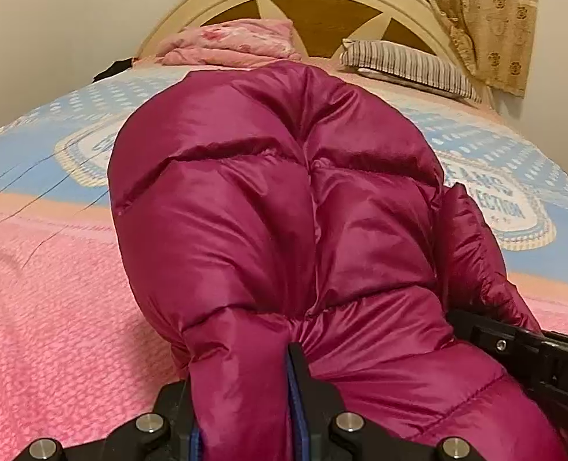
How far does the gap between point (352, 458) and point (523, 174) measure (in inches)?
32.77

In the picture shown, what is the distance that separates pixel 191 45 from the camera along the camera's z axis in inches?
48.67

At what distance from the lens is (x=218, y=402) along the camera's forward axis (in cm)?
8.2

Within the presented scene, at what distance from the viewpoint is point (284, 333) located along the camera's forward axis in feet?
0.37

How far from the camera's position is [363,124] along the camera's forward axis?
16.7cm

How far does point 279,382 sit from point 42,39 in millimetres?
2115

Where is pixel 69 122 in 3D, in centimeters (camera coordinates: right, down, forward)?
(-42.8, -23.3, 61.9)

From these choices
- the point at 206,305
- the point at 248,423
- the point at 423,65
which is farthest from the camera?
the point at 423,65

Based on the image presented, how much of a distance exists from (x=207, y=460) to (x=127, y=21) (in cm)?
212.8

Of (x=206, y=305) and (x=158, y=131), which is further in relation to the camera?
(x=158, y=131)

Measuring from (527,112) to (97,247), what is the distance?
2.14 meters

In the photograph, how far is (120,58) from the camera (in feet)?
5.67

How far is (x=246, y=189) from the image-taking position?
138mm

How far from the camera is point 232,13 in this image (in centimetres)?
154.1

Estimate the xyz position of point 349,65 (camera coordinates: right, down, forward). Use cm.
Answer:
(27.9, -68.0, 135.5)

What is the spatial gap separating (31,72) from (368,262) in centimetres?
201.0

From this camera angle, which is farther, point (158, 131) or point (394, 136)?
point (394, 136)

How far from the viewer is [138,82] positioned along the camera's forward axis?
0.95 m

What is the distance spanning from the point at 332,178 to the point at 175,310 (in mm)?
86

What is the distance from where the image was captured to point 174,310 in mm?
111

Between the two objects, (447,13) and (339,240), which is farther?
(447,13)

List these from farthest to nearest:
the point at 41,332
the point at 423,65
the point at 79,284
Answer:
1. the point at 423,65
2. the point at 79,284
3. the point at 41,332

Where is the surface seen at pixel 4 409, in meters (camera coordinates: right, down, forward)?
(-0.175, 0.111, 0.155)
